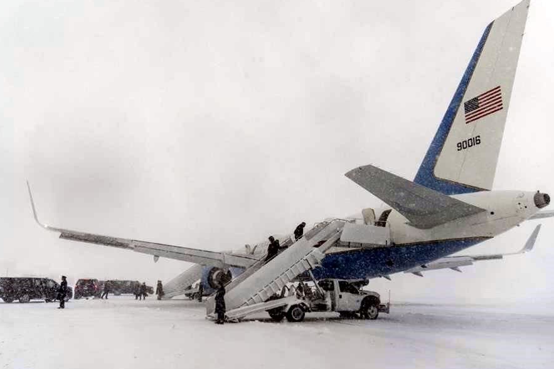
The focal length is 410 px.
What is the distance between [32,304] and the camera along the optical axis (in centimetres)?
2041

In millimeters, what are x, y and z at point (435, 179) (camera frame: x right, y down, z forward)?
(4910, -161, 12659)

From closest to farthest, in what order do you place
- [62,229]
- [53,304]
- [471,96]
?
[471,96], [62,229], [53,304]

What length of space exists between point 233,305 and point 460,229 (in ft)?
22.8

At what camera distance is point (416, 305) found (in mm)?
26008

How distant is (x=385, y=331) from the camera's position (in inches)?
426

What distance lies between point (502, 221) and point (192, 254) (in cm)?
1167

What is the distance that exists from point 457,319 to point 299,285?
5786 millimetres

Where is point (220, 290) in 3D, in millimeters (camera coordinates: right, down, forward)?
(-1634, 3068, 11963)

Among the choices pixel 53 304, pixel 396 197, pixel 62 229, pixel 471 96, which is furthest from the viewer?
pixel 53 304

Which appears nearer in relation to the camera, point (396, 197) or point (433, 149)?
point (396, 197)

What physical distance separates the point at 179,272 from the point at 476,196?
49.9 m

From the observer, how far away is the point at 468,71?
39.9 ft

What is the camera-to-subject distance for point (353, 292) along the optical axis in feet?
47.6

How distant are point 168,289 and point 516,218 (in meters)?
20.8

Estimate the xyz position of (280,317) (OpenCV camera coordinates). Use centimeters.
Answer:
(12, 410, 1262)

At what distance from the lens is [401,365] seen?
6352mm

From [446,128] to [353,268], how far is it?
594 cm

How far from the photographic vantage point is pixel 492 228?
1069 centimetres

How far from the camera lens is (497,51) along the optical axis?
36.9ft

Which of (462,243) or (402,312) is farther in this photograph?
(402,312)

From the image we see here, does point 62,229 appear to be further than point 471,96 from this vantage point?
Yes

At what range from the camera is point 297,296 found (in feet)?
45.7
